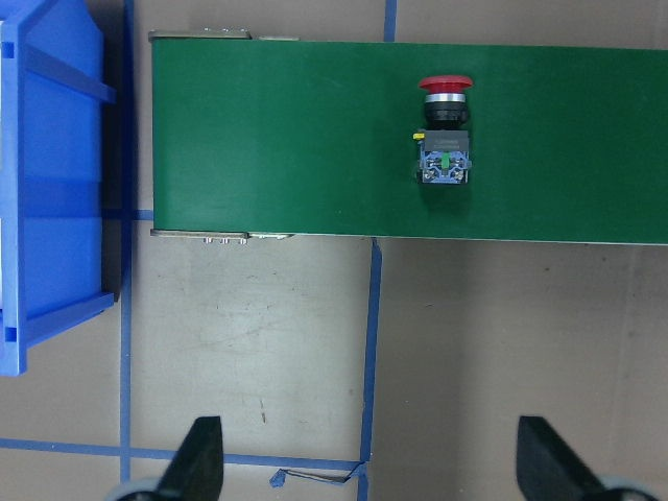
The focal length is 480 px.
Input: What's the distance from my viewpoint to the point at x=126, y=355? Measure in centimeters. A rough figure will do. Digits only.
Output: 48
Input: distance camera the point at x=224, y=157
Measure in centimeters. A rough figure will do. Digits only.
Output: 39
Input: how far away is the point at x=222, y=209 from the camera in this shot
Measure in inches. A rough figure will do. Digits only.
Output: 15
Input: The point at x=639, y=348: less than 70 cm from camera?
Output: Yes
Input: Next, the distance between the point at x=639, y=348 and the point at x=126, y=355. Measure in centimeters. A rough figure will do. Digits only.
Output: 50
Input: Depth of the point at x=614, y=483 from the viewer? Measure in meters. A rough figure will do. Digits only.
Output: 0.48
